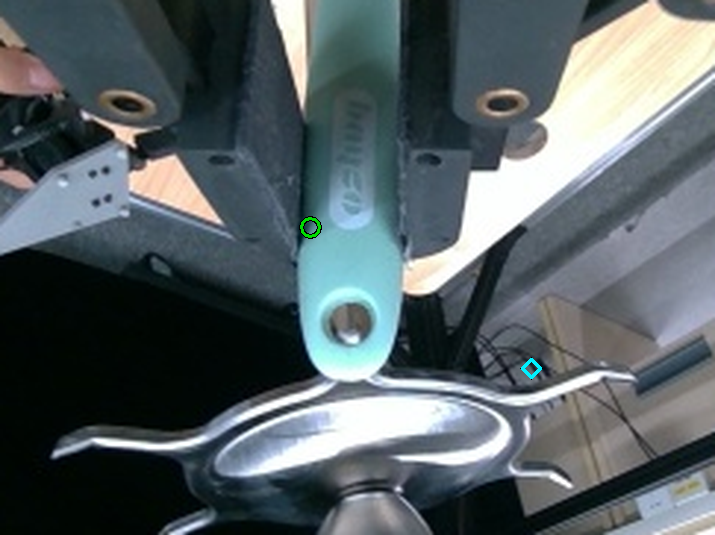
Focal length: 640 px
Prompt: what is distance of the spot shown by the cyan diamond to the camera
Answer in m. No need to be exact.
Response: Along the camera's viewing axis, the spot shown by the cyan diamond is 2.3 metres out.

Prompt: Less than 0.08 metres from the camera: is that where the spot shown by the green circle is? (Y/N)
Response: N

